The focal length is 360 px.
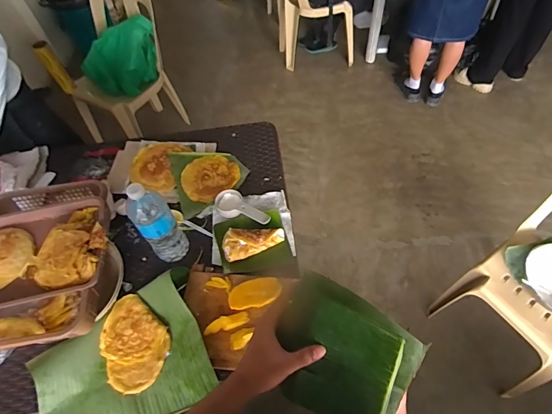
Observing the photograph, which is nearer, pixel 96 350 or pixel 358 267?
pixel 96 350

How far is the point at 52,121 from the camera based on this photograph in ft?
3.62

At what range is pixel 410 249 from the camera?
5.192ft

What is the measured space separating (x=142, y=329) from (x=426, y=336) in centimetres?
104.4

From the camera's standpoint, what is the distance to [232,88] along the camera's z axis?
7.570 feet

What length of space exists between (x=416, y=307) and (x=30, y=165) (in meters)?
1.41

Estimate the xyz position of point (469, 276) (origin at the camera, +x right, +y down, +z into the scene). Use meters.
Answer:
(0.655, 0.235, 1.174)

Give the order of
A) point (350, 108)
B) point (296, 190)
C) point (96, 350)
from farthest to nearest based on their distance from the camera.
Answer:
point (350, 108), point (296, 190), point (96, 350)

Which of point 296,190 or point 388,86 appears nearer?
point 296,190

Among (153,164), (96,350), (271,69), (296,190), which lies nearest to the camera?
(96,350)

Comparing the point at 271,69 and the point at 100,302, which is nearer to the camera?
the point at 100,302

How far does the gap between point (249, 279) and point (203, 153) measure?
43.5 cm

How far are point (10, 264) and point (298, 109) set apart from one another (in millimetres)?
1761

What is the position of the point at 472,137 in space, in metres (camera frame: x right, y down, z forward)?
(1.073, -0.379, 1.889)

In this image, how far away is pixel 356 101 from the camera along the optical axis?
2.18 meters

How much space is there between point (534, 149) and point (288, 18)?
5.276ft

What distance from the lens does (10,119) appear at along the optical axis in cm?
101.2

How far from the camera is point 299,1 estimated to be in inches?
79.10

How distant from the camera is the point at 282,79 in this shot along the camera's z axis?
2.34 m

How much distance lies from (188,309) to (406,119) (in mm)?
1718

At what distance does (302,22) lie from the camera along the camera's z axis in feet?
7.70

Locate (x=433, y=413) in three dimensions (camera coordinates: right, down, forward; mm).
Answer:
(546, 716, 1213)

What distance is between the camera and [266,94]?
7.426 ft
